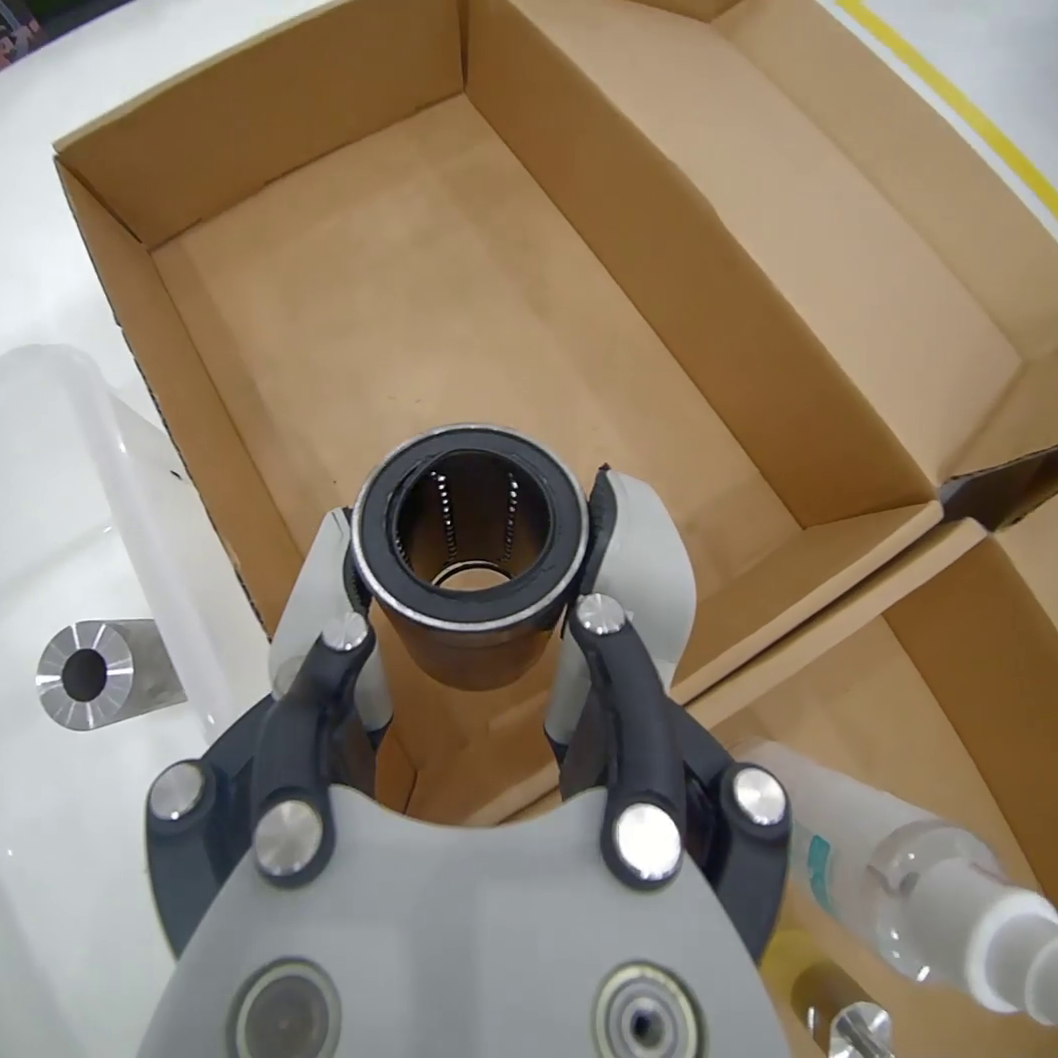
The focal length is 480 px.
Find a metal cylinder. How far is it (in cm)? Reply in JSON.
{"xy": [89, 673], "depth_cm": 16.7}
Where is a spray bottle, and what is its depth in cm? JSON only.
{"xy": [918, 884], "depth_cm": 9.6}
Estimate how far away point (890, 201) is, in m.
0.262
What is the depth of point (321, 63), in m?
0.219
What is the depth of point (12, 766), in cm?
20.6
